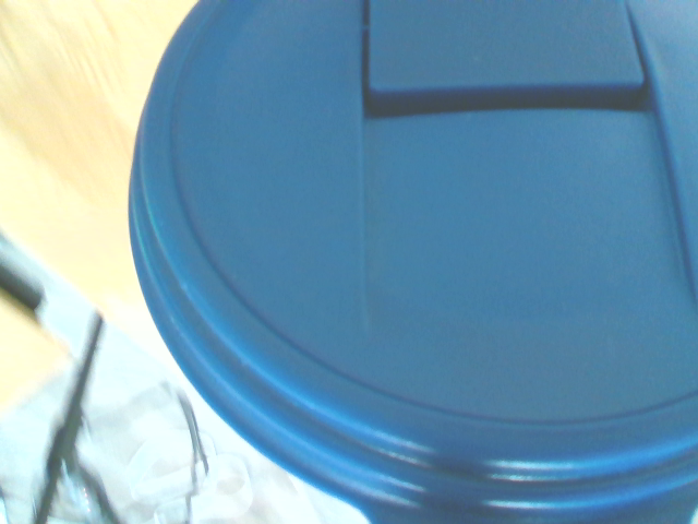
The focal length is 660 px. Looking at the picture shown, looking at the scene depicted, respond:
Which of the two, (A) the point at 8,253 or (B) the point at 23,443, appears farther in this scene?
(B) the point at 23,443

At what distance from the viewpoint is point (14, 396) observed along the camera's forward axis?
0.508 m

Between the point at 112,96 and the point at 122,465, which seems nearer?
the point at 112,96

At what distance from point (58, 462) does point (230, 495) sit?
0.842m

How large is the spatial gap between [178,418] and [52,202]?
0.994 meters

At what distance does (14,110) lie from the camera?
1.134 ft

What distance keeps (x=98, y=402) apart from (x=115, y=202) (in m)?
0.972

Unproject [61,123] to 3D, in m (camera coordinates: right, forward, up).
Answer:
(-0.151, 0.350, 0.069)

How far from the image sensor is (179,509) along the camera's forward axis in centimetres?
138.0

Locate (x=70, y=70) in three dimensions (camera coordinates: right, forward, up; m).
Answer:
(-0.144, 0.343, 0.095)

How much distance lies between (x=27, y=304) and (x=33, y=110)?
0.660 feet

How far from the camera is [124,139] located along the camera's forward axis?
0.357 m

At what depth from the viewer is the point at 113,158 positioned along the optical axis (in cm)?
36.0

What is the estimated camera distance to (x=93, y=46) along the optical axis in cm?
34.2

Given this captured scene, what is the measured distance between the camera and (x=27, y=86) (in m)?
0.343

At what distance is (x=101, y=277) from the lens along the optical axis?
1.270 ft

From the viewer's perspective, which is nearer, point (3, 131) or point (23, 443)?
point (3, 131)

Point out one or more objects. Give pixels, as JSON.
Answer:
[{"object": "blue lid", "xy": [436, 239]}]
